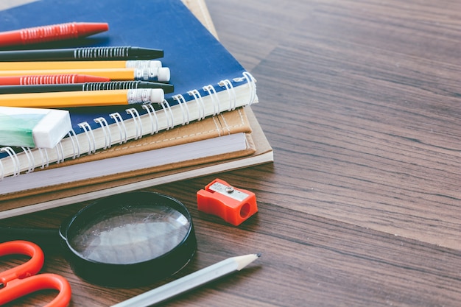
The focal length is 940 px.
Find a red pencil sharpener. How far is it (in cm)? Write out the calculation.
Position in the image: (227, 202)
Endpoints: (196, 193), (257, 210)
Apparent span = sqrt((257 - 196)^2 + (210 - 193)^2) = 63 px
Actual span: about 2.6 cm
Depth = focal length * actual span / apparent span = 940 * 2.6 / 63 = 38.8 cm
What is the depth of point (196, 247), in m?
0.38
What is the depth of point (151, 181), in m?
0.41
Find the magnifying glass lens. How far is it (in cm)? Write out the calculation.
Position in the image: (129, 238)
Endpoints: (65, 247), (193, 231)
Apparent span = sqrt((193 - 65)^2 + (247 - 231)^2) = 129 px
Actual span: about 5.1 cm
Depth = focal length * actual span / apparent span = 940 * 5.1 / 129 = 37.2 cm
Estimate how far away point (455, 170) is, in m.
0.41
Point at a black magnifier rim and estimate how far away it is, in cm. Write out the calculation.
Position in the image: (137, 268)
Endpoints: (65, 249), (196, 240)
Apparent span = sqrt((196 - 65)^2 + (249 - 240)^2) = 131 px
Actual span: about 5.0 cm
Depth = focal length * actual span / apparent span = 940 * 5.0 / 131 = 35.9 cm
